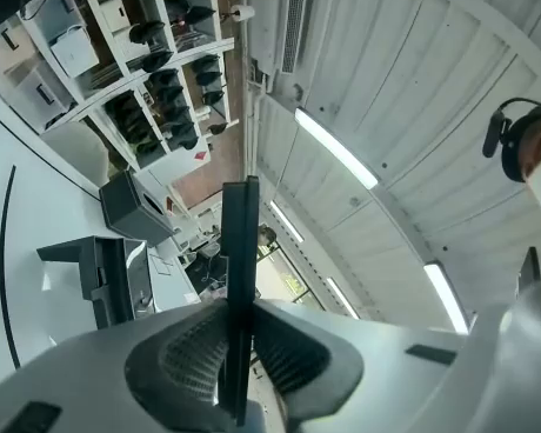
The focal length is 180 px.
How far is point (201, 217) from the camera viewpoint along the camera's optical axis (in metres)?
4.780

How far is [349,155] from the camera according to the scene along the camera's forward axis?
178.0 centimetres

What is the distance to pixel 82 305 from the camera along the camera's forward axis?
0.451 feet

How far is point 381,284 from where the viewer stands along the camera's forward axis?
2.978m

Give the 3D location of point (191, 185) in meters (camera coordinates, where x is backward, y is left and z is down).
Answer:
(-3.775, 1.815, -0.724)

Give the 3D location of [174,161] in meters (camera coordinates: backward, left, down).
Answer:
(-2.065, 1.253, -0.734)

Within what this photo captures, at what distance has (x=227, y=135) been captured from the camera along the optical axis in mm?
3257

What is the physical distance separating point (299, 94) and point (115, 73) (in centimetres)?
203.9

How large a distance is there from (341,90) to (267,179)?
2749 millimetres

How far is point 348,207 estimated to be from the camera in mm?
2829

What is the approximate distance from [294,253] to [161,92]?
490.3 centimetres

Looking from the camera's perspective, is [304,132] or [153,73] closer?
[153,73]

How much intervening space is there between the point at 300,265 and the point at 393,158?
396.8 centimetres

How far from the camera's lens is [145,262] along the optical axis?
22.0 centimetres

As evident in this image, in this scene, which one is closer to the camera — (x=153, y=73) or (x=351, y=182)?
(x=153, y=73)

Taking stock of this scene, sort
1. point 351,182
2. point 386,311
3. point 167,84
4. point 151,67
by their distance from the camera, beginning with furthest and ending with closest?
point 386,311 > point 351,182 > point 167,84 > point 151,67

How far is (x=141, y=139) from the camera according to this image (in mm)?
1417

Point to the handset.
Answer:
[240,248]
